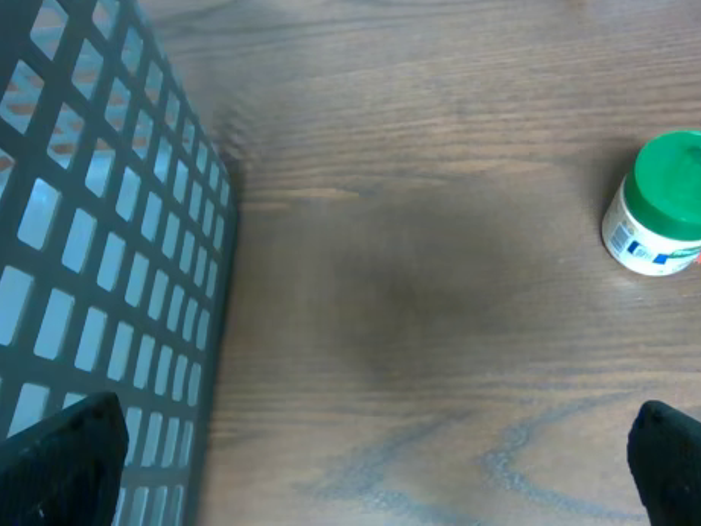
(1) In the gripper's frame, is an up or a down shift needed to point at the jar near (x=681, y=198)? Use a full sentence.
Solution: In the gripper's frame, pointing straight at the jar near (x=681, y=198) requires the gripper to move down.
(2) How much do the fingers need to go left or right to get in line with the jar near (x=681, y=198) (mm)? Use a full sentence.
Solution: The lateral shift required before the jaws line up with the jar near (x=681, y=198) is 172 mm to the right.
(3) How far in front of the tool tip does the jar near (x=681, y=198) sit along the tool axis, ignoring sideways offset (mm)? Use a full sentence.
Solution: Measured along the approach axis, the fingertips are short of the jar near (x=681, y=198) by 201 mm.
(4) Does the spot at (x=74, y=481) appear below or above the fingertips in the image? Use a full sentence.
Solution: In the image, the spot at (x=74, y=481) is below the fingertips.
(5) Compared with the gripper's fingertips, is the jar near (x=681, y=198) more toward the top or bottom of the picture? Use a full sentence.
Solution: The jar near (x=681, y=198) is nearer the top of the picture than the gripper's fingertips.
